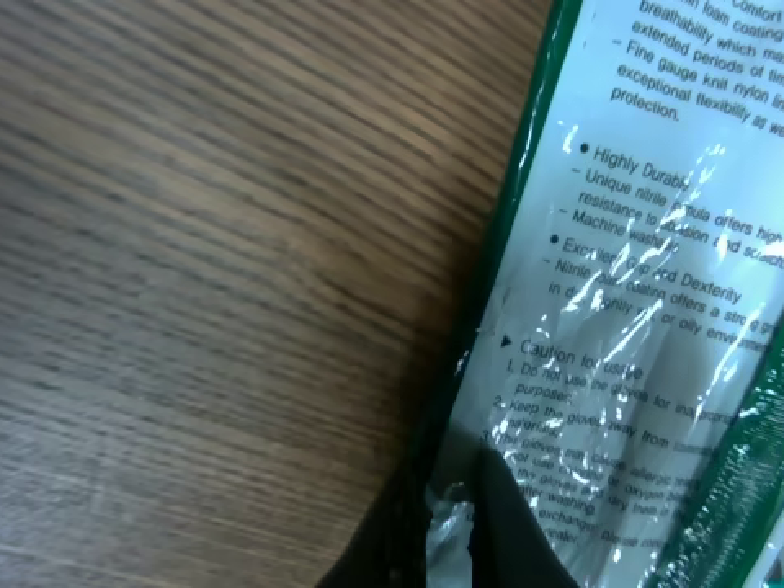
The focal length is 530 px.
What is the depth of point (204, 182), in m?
0.085
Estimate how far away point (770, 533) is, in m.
0.099
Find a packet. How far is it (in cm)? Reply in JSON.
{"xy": [683, 131], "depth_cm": 8.6}
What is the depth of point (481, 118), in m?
0.093
